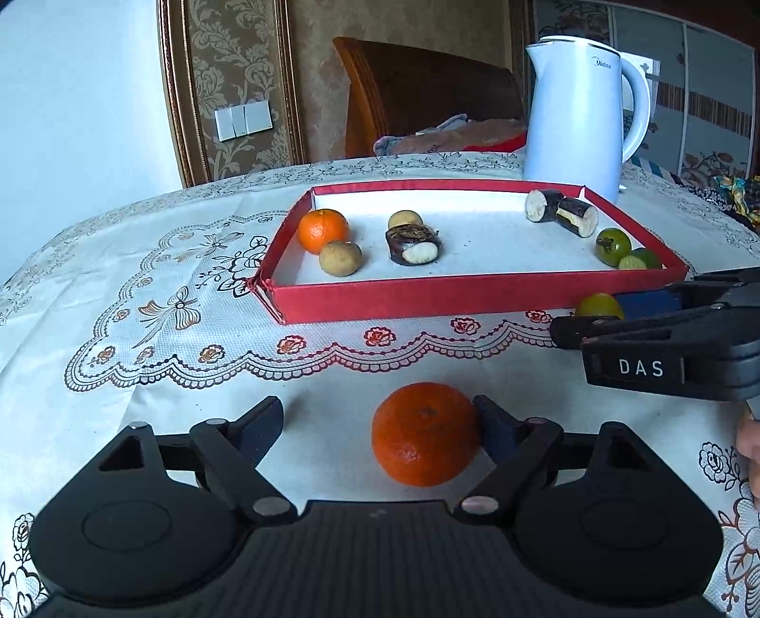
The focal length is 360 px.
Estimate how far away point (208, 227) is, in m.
0.389
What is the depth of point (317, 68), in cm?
99.0
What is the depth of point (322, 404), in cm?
17.3
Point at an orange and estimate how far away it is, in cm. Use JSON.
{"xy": [425, 435], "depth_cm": 12.0}
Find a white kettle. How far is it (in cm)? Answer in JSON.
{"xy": [584, 110], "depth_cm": 34.2}
